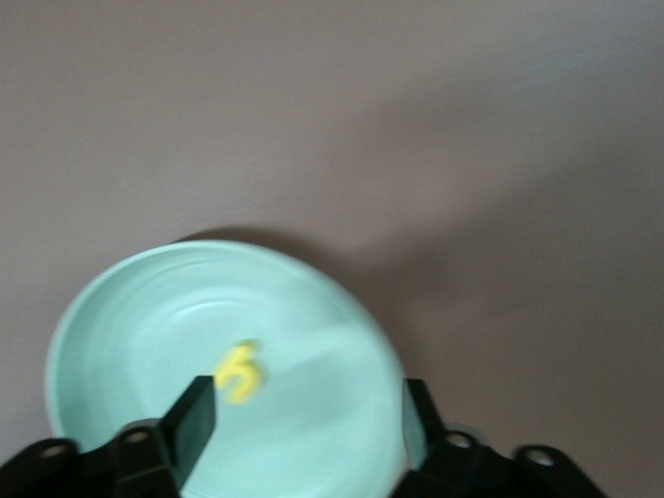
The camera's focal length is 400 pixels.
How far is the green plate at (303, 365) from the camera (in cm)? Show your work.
Physical span ≈ 20.6 cm
Edge pixels: (47, 369), (400, 369)
Apparent span = 400 − 47 = 353 px
Depth = focal length × physical span ÷ apparent span = 400 × 20.6 ÷ 353 = 23.3 cm
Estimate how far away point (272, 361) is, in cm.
23.6
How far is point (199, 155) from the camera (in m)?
0.220
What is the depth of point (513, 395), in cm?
23.4
